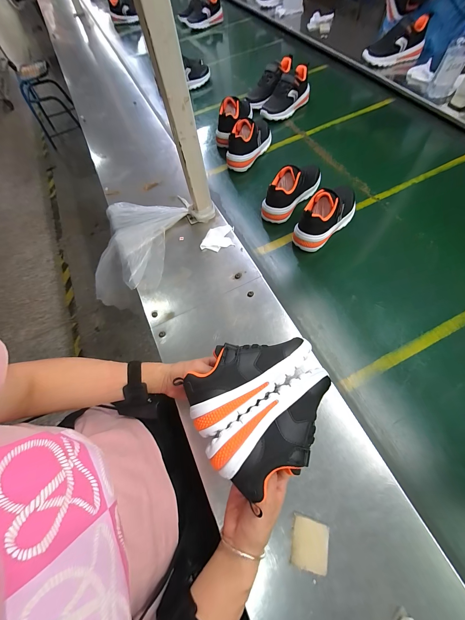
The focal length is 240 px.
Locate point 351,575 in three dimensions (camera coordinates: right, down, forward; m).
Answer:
(0.160, 0.358, 0.322)

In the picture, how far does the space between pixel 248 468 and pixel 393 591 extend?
259mm

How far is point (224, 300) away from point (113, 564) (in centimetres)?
41.0

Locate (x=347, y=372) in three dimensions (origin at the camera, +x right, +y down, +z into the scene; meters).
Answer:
(0.220, 0.120, 0.457)

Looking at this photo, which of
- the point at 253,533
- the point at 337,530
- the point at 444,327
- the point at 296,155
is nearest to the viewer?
the point at 253,533

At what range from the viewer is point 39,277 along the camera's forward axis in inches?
65.20

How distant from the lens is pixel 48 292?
1.568 meters

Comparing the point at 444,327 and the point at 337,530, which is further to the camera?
the point at 444,327

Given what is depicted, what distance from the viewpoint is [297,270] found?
581 millimetres

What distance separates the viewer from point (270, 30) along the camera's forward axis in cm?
134.9

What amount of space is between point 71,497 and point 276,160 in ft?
3.004

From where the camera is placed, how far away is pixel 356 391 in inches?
17.36

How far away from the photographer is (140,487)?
0.334 meters

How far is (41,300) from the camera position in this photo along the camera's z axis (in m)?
1.548

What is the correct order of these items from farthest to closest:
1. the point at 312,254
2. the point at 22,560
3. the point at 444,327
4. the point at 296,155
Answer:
the point at 296,155 > the point at 312,254 > the point at 444,327 > the point at 22,560

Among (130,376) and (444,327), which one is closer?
(130,376)

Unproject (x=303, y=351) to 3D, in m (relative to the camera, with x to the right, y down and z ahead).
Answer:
(0.110, 0.065, 0.370)

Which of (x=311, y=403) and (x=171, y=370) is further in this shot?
(x=171, y=370)

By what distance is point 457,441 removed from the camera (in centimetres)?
39.3

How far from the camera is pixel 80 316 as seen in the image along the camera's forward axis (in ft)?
4.711

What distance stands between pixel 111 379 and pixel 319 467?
1.166ft

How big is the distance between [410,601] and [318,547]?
12.7cm

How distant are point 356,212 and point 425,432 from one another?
516mm
